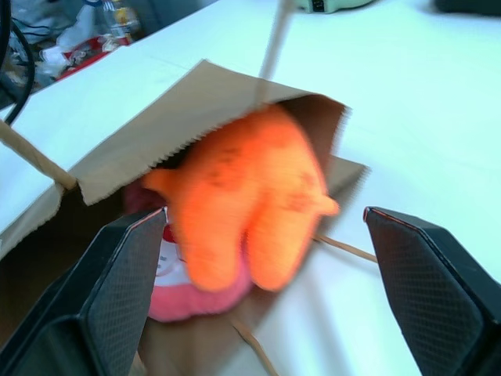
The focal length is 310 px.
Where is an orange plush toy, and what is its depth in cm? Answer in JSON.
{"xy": [249, 183], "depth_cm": 15.2}
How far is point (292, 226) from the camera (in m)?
0.159
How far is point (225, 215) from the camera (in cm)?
14.8
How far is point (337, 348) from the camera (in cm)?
16.5
